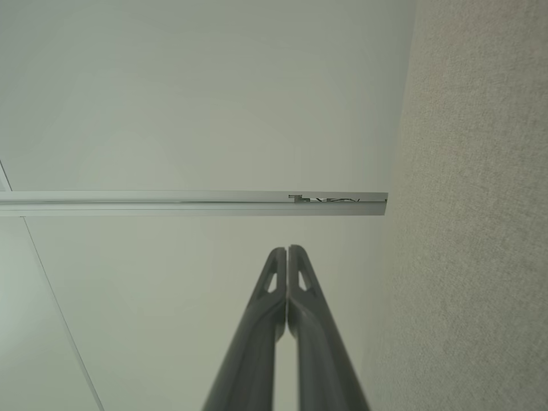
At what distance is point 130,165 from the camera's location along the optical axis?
73.5cm

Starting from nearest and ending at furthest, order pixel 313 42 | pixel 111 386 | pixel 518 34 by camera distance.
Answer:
pixel 518 34 < pixel 313 42 < pixel 111 386

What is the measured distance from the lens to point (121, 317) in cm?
90.6

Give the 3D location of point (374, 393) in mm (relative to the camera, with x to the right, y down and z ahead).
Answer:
(153, 285, 399)

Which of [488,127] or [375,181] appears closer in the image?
[488,127]

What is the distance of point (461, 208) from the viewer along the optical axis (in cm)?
21.2

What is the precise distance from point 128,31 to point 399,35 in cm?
58.4

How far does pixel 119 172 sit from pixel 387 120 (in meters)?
0.681

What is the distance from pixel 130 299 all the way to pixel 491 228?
0.966 m

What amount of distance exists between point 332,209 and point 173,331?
26.08 inches

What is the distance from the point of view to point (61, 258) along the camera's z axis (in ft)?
2.754

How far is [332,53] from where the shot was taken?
0.634m

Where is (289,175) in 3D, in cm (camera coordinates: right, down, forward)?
(3.8, -7.6, 72.9)

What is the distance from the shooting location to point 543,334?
135 mm

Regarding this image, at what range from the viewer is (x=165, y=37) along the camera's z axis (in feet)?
2.097

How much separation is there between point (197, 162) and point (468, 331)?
2.169 feet

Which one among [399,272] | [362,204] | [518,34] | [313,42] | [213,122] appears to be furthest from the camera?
[362,204]

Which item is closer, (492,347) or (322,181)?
(492,347)

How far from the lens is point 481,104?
0.200 meters

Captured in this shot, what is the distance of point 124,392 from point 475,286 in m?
1.290

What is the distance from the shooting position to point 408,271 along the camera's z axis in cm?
30.2

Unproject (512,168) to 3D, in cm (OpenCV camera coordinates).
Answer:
(14.5, -2.3, 16.6)
